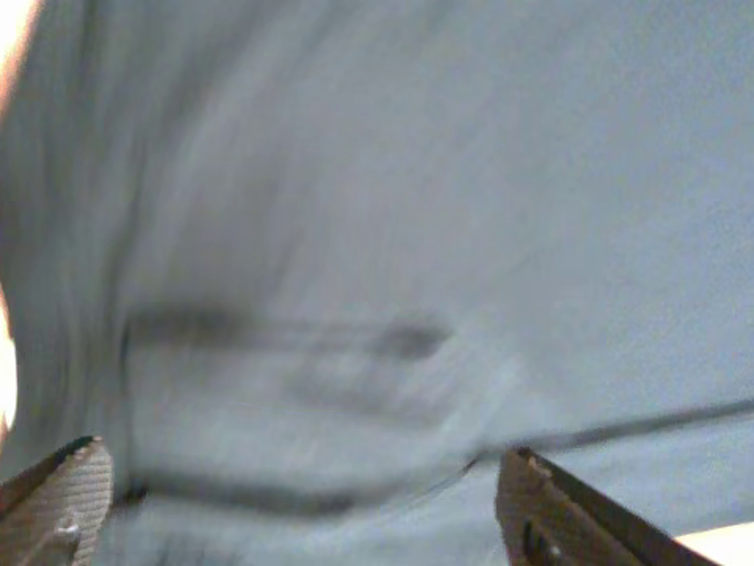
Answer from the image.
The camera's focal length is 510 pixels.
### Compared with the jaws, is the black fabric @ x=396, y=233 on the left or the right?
In this image, the black fabric @ x=396, y=233 sits on the gripper's right.

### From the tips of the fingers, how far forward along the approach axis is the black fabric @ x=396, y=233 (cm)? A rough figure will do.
For the fingertips to be even with the black fabric @ x=396, y=233, the arm must advance 15cm.

